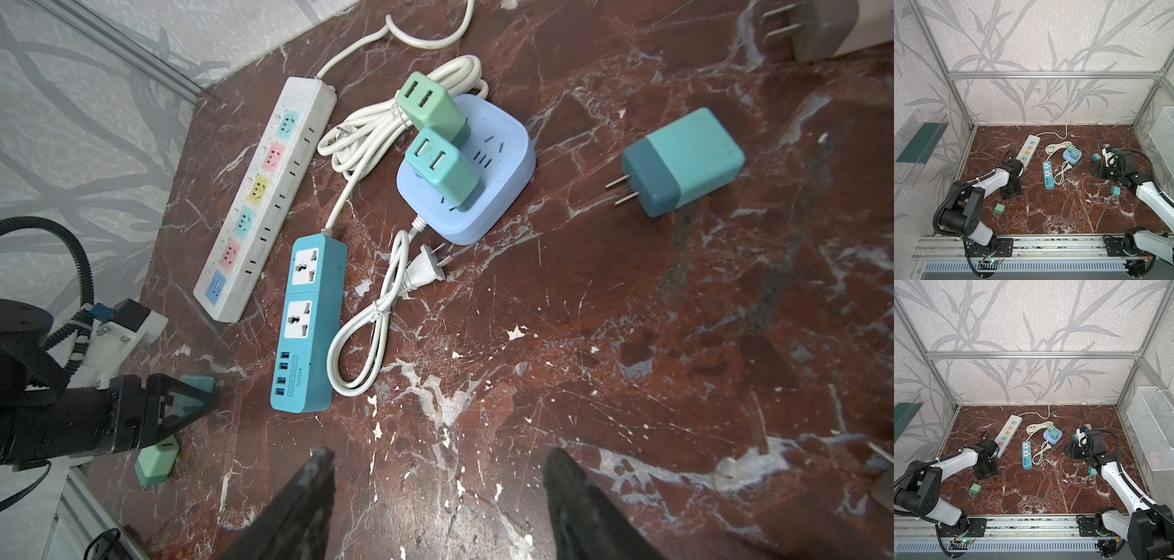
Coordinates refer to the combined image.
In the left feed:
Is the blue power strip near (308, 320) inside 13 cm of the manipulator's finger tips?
No.
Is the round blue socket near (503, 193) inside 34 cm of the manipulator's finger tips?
Yes.
